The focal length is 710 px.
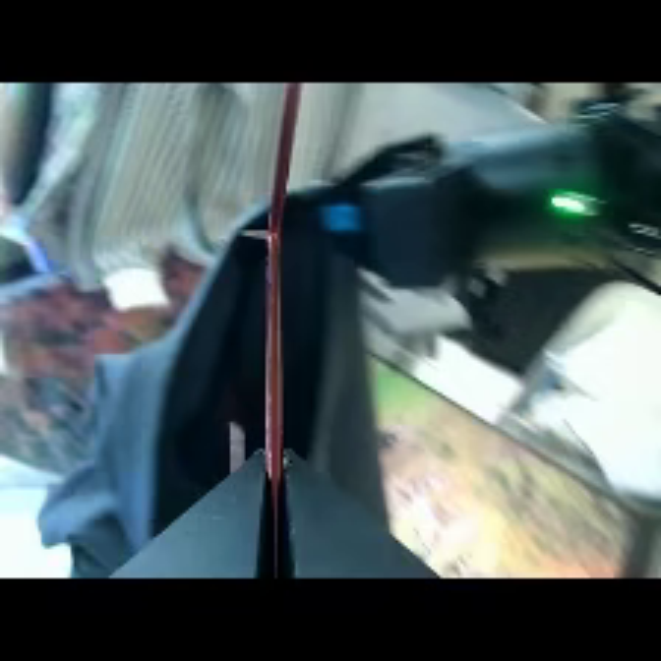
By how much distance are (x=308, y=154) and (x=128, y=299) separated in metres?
0.41

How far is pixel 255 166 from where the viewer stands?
108.1 cm

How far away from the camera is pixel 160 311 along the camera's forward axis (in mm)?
963

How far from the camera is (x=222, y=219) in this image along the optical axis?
110.1 centimetres

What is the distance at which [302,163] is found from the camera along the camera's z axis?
1165 millimetres

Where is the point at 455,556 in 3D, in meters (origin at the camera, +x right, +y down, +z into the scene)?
(0.160, 0.230, 0.760)

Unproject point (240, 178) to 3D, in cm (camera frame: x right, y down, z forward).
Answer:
(-10.1, -24.9, 107.6)

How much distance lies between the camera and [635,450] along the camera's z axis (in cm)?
101.9

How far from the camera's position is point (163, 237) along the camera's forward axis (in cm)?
104.4

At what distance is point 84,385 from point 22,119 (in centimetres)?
39.1

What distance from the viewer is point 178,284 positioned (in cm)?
103.1

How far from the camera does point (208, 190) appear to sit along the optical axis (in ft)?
3.46

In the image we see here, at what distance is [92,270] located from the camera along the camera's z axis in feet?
3.20

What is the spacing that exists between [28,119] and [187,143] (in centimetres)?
21.0

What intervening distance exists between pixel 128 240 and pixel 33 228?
0.425ft

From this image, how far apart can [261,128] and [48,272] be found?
0.37 m

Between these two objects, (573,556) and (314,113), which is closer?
(573,556)

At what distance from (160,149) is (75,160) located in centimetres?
11.3

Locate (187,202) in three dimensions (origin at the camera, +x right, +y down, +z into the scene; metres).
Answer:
(-0.176, -0.207, 1.045)
